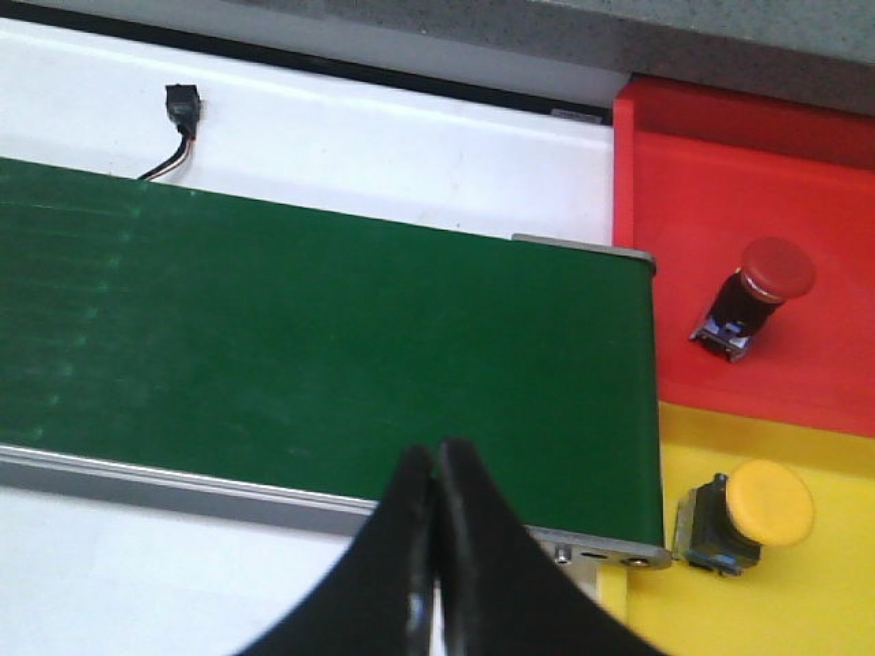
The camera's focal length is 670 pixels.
Hey, can you tell me if the yellow button seen at column 770, row 504 is narrower than 2 cm?
No.

the move from the yellow tray seen at column 807, row 602 to the red button seen at column 775, row 265 in camera left/right, up/down, forward/back?
Left: 0.9 cm, up: 17.1 cm, forward: 1.4 cm.

How does the red tray seen at column 721, row 170 compare with the yellow button seen at column 770, row 504 in distance from the camera? Answer farther or closer.
Farther.

